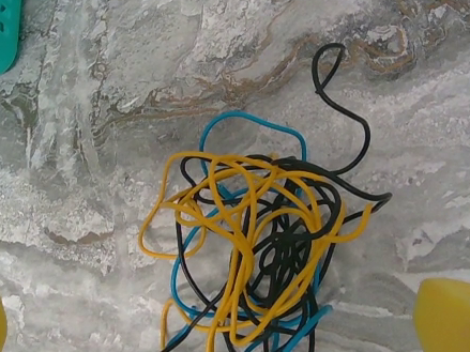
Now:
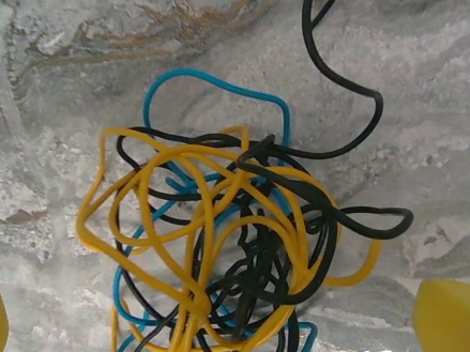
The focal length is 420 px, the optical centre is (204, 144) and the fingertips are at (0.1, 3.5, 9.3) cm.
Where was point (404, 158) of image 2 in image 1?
[392, 180]
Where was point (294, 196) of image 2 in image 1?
[312, 191]
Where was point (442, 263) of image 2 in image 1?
[428, 260]
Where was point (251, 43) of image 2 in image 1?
[276, 102]
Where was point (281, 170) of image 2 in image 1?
[301, 172]
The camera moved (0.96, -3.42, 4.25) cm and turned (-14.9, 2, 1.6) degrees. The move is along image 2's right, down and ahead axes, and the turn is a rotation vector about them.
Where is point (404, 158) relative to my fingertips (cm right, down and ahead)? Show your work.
Same point in image 1: (392, 180)
Lens distortion: small
Without the rotation = (392, 180) rotated by (14.9, -2, -1.6) degrees = (376, 65)
Shift in y = 65 - 158 = -93 px
Pixels from centre = 65 - 144 = -79 px
Depth = (focal length * move down - pixels from centre * move ahead) / shift = (420 * (-3.42) - (-79) * 4.25) / (-93) = (-1436.4 - (-335.75)) / (-93) = -1100.65 / (-93) = 11.8 cm
Right of the camera = (x - centre x) * depth / focal length = (404 - 204) * 11.8 / 420 = 5.6 cm
Down from the camera = (y - centre y) * depth / focal length = (158 - 144) * 11.8 / 420 = 0.4 cm
Offset = (right, down, depth) - fingertips = (5.6, 0.4, 11.8) - (0.1, 3.5, 9.3) = (5.5, -3.1, 2.5) cm
Between the fingers? no
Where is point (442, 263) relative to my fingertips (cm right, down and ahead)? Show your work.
Same point in image 1: (428, 260)
Lens distortion: small
Without the rotation = (428, 260) rotated by (14.9, -2, -1.6) degrees = (404, 141)
Shift in y = 141 - 263 = -122 px
Pixels from centre = 141 - 144 = -3 px
Depth = (focal length * move down - pixels from centre * move ahead) / shift = (420 * (-3.42) - (-3) * 4.25) / (-122) = (-1436.4 - (-12.75)) / (-122) = -1423.65 / (-122) = 11.7 cm
Right of the camera = (x - centre x) * depth / focal length = (442 - 204) * 11.7 / 420 = 6.6 cm
Down from the camera = (y - centre y) * depth / focal length = (263 - 144) * 11.7 / 420 = 3.3 cm
Offset = (right, down, depth) - fingertips = (6.6, 3.3, 11.7) - (0.1, 3.5, 9.3) = (6.5, -0.2, 2.4) cm
Between the fingers? no
